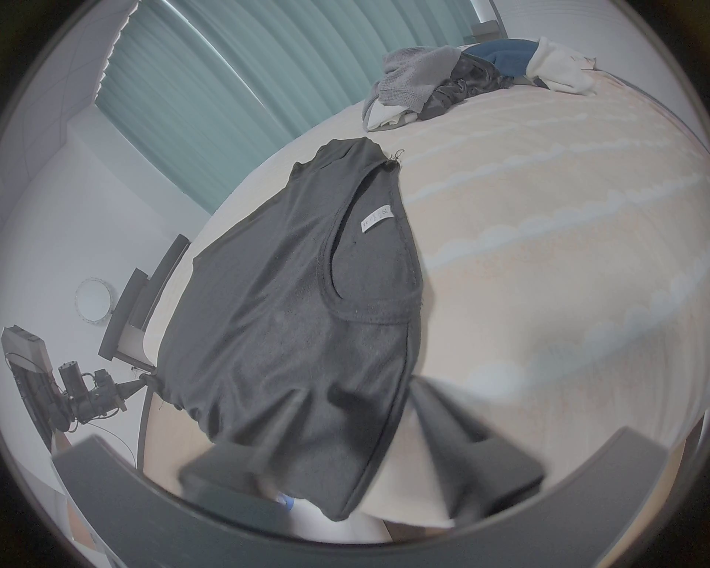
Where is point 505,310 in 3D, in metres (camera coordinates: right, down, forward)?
(0.075, 0.013, 0.080)

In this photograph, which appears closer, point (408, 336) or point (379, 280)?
point (408, 336)

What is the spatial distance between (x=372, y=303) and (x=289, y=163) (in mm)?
628

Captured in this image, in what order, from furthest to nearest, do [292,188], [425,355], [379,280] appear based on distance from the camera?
[292,188]
[379,280]
[425,355]

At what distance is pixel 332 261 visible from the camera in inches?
6.37

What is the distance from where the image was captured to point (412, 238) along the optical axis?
0.426 ft

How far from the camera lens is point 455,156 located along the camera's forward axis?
16.1 centimetres

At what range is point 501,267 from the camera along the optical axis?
0.091m

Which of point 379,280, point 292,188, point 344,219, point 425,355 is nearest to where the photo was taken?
point 425,355

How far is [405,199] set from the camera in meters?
0.163

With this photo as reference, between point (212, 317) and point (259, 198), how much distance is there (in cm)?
36.2

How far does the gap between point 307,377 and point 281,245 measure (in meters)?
0.145

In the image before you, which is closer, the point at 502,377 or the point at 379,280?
the point at 502,377

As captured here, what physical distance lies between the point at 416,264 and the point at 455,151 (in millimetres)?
157

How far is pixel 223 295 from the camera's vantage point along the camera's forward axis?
250 millimetres

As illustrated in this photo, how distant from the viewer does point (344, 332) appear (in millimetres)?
139

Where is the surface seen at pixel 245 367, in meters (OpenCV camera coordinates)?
(-0.111, 0.084, 0.170)

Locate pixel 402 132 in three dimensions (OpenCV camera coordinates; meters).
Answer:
(0.077, -0.245, 0.256)

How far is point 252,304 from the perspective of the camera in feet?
0.718

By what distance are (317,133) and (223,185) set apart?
5.989 ft

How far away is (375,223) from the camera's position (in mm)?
159

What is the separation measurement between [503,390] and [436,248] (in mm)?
91
